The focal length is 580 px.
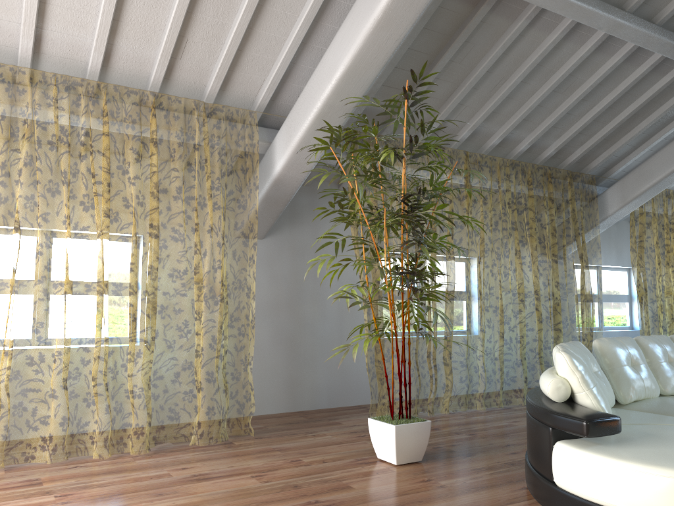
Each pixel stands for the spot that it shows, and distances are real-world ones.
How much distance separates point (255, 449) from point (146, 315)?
13021mm

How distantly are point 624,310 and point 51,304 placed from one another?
9.70 metres

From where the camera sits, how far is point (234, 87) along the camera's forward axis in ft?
15.1

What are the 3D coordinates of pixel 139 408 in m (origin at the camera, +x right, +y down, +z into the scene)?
(-3.37, 2.65, 9.98)

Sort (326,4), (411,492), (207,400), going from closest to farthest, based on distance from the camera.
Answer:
(411,492) → (326,4) → (207,400)

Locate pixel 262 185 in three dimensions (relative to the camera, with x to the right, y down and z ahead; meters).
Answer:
(-0.63, -0.57, 4.96)

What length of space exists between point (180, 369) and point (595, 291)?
8.10 meters

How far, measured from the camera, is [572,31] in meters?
4.94

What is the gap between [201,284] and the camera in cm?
1612

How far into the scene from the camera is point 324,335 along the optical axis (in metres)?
5.87

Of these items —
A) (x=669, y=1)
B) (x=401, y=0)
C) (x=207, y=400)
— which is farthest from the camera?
(x=207, y=400)

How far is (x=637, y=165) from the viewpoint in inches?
286

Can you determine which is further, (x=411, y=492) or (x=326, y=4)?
(x=326, y=4)

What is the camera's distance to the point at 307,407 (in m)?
5.70

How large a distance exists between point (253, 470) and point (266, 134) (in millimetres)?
2705

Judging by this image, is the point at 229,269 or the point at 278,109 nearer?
the point at 278,109

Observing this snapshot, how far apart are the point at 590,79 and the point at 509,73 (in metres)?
0.91

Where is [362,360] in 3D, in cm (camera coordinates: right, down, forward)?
(27, 112, 608)

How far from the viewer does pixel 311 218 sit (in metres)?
5.89

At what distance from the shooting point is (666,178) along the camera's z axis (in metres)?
6.47

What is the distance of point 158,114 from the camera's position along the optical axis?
10799 mm

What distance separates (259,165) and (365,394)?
2.64 meters
